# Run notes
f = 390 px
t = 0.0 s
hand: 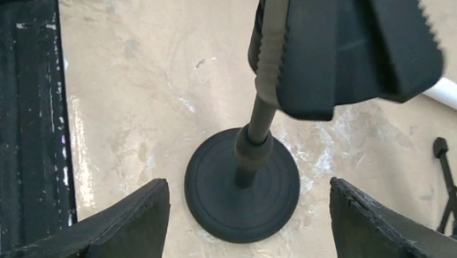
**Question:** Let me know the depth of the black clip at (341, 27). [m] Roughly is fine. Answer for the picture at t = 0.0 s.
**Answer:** 0.08

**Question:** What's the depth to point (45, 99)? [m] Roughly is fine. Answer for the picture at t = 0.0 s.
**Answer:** 0.40

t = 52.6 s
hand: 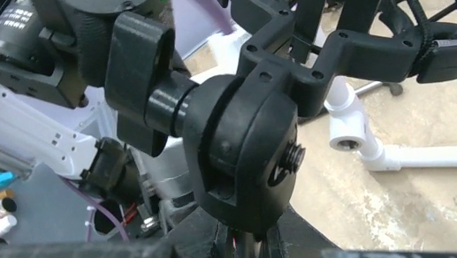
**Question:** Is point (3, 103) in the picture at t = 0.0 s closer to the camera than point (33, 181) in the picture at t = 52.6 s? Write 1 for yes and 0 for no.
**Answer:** 1

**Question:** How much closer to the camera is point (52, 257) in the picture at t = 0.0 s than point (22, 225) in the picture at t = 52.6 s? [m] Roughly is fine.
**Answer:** 0.75

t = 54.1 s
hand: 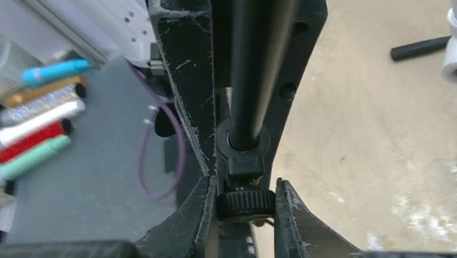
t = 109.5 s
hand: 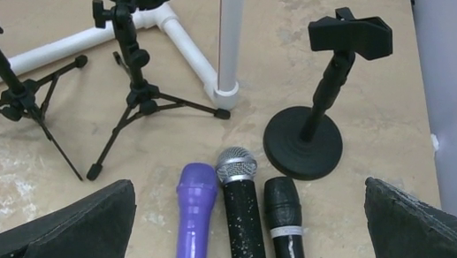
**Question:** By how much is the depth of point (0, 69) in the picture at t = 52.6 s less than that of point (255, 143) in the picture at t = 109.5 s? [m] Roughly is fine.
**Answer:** 0.28

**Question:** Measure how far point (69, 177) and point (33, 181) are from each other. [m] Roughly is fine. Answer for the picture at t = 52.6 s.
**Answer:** 0.37

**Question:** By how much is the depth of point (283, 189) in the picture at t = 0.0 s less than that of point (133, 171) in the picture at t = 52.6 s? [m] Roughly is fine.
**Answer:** 0.30

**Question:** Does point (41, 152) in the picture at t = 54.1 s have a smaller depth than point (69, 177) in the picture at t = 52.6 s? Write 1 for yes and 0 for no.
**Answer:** 0

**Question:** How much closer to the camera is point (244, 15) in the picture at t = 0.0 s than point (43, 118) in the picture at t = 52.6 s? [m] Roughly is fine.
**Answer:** 0.09

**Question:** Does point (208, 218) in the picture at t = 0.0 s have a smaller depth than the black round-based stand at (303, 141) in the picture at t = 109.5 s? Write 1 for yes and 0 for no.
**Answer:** 1

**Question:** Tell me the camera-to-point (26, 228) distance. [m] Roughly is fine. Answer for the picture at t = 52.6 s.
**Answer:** 0.82

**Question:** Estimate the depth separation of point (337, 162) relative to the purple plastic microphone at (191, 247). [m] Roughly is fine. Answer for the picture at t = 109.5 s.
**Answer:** 0.08

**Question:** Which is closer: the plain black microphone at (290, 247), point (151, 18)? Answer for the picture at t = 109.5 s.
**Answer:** plain black microphone at (290, 247)

